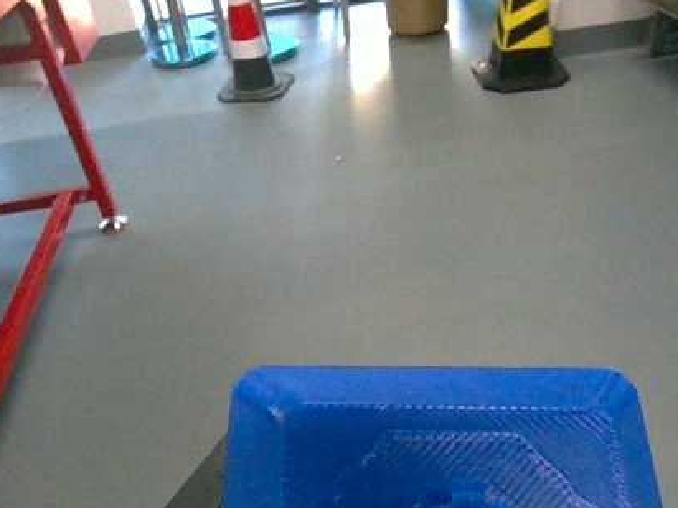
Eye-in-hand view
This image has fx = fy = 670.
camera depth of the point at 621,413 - 2.7 in
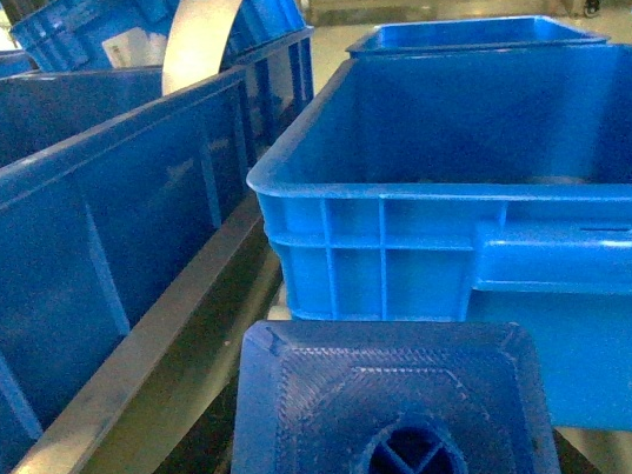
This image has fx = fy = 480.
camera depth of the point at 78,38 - 27.9 in
